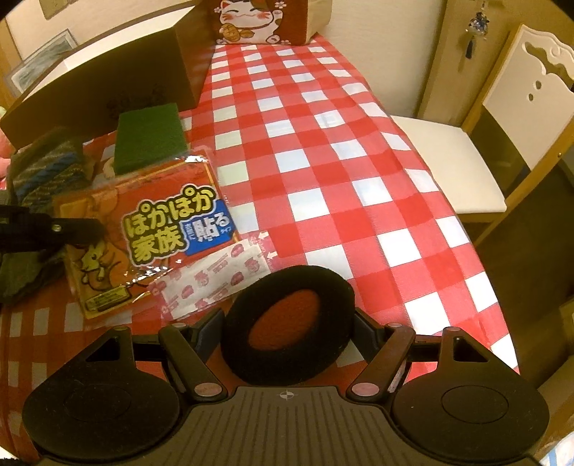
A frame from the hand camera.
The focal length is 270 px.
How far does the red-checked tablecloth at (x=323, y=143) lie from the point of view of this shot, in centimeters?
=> 24.4 centimeters
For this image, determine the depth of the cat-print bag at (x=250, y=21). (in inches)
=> 13.7 inches
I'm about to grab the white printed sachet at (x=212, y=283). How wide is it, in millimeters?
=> 30 millimeters
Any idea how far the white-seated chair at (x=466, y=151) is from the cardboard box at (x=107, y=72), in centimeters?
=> 95.8 centimeters
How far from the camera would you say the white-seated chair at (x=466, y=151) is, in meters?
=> 0.704 meters
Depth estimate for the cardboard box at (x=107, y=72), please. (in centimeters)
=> 21.0 centimeters
